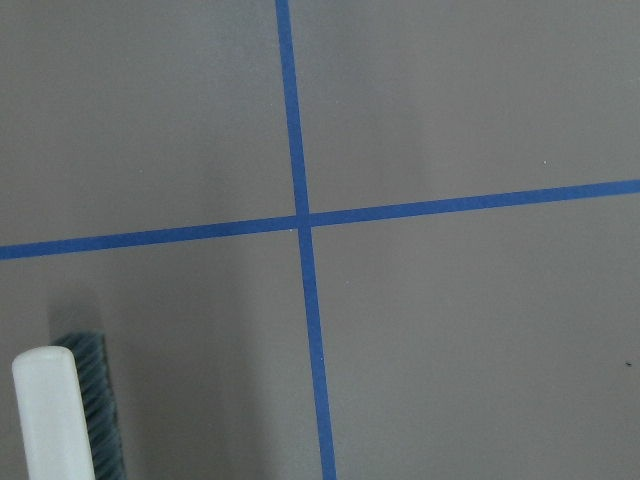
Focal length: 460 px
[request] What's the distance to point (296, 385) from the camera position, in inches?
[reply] approx. 13.4 inches
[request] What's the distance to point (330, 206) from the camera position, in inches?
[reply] approx. 13.5 inches
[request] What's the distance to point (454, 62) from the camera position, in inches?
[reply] approx. 13.7 inches
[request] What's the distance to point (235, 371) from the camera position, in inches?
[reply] approx. 13.4 inches
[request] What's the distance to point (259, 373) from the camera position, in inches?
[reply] approx. 13.4 inches
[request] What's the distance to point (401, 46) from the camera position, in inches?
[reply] approx. 13.7 inches
